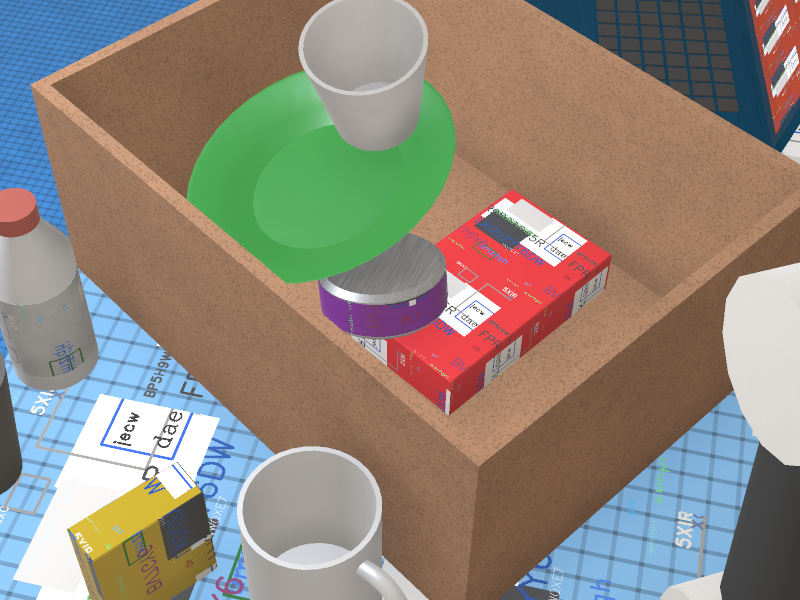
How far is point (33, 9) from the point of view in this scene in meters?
2.73

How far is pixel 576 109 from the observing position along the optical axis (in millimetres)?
889

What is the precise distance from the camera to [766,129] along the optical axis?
3.407 feet

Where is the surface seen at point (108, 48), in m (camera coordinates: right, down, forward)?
(-0.192, -0.166, 0.844)

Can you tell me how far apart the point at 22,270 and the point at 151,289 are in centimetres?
9.1

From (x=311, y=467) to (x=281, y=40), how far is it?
36.5 centimetres

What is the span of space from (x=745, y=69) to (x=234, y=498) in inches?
22.95

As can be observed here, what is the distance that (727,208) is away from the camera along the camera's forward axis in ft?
2.72

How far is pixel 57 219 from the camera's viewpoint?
2.31 meters

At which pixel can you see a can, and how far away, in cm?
(389, 291), 81.0 cm

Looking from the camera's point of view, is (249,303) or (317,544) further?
(317,544)

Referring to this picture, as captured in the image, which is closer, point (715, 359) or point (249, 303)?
point (249, 303)

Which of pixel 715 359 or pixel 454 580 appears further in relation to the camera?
pixel 715 359

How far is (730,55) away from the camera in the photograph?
3.618 ft

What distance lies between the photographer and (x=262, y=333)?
744 millimetres

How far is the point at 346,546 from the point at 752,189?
1.102 feet

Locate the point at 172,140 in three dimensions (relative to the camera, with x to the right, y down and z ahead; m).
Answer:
(-0.164, -0.115, 0.926)

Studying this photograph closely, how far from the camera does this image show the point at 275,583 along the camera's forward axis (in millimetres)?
683
